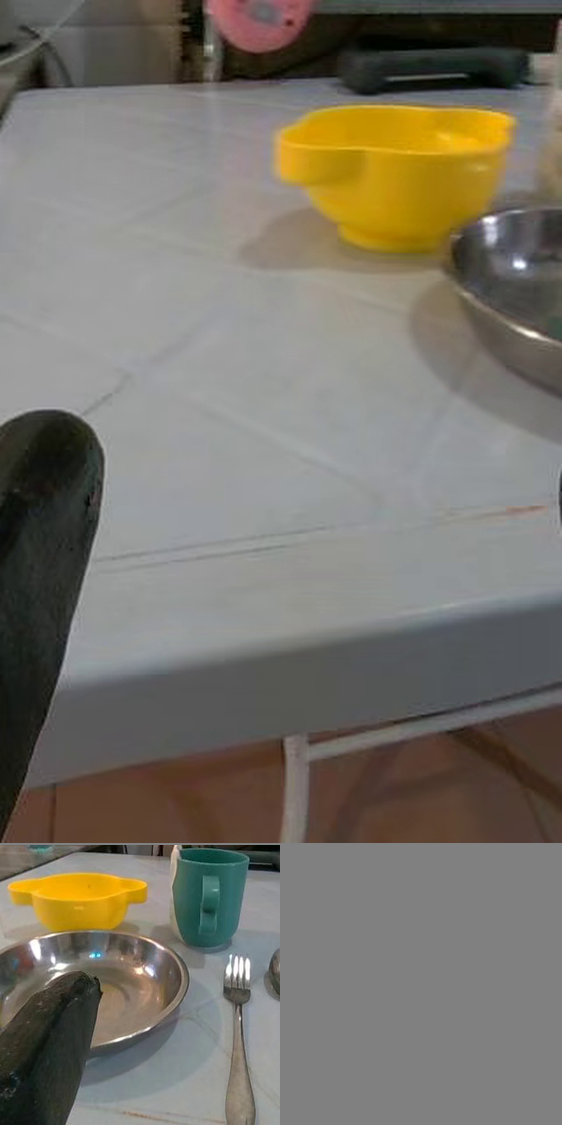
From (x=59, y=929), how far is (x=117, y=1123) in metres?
0.22

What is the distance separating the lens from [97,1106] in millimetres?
182

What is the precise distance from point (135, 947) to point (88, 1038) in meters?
0.21

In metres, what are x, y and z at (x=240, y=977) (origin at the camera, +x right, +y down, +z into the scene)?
(0.088, -0.006, 0.277)

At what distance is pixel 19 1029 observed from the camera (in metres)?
0.07

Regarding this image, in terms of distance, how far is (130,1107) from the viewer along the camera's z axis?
18.0 centimetres

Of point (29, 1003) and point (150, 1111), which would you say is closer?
point (29, 1003)

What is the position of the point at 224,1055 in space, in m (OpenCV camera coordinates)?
(0.056, 0.046, 0.210)

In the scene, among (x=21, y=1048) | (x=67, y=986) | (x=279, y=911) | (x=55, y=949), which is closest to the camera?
(x=21, y=1048)

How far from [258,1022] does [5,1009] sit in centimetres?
18.7

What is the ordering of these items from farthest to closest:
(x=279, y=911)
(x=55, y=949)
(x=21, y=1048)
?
(x=279, y=911) > (x=55, y=949) > (x=21, y=1048)

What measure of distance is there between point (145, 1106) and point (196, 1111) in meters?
0.03

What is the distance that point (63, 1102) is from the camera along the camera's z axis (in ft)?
0.25

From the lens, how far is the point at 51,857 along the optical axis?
2.399 feet

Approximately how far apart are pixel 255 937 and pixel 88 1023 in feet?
1.05

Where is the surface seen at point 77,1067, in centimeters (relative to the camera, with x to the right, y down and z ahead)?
(-1.5, 2.1, 8.4)

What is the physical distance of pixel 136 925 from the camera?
390 millimetres

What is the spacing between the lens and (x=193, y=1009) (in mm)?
248

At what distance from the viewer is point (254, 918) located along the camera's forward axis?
41.3 cm

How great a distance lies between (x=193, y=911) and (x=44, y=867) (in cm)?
44.9

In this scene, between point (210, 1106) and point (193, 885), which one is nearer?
point (210, 1106)

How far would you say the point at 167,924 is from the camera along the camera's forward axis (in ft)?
1.30

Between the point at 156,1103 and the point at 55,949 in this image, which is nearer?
the point at 156,1103
